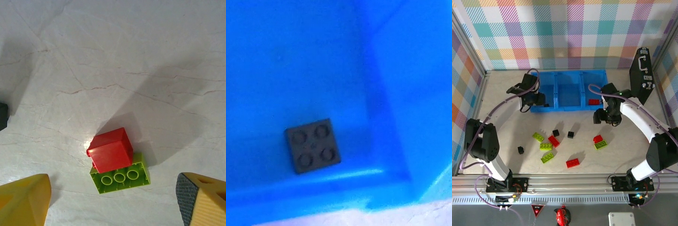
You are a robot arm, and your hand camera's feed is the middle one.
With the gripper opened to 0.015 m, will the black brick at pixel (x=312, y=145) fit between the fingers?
no

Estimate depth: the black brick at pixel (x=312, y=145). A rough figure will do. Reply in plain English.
From where the picture was taken, the black brick at pixel (x=312, y=145) is about 0.20 m away.

